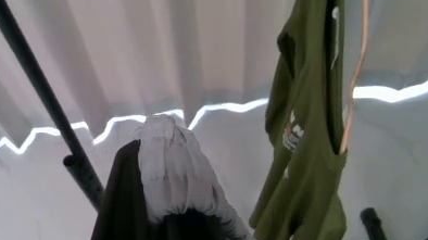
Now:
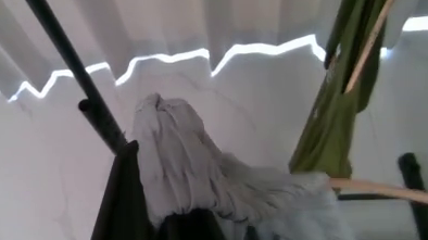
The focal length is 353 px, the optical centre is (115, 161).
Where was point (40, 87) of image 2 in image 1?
[19, 143]
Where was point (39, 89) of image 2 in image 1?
[18, 145]
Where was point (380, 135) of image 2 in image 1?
[342, 190]
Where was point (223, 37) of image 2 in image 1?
[195, 97]
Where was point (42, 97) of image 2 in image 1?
[21, 153]
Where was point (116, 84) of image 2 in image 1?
[94, 143]
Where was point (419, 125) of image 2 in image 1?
[375, 181]
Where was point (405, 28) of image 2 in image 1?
[354, 95]
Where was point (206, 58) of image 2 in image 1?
[181, 116]
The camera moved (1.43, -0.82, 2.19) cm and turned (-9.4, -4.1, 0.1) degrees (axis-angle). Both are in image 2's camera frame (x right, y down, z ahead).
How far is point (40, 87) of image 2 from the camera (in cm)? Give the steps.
In image 1: (19, 143)
Lens distortion: small
Without the rotation = (19, 143) rotated by (9.4, 4.1, -0.1) degrees = (44, 85)
Shift in x = 44 − 40 = 4 px, too small to triangulate
Estimated depth ≈ 165.2 cm
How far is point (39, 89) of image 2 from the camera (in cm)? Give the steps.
In image 1: (18, 145)
Lens distortion: small
Without the rotation = (18, 145) rotated by (9.4, 4.1, -0.1) degrees = (43, 87)
Shift in x = 43 − 39 = 4 px, too small to triangulate
Estimated depth ≈ 165.4 cm
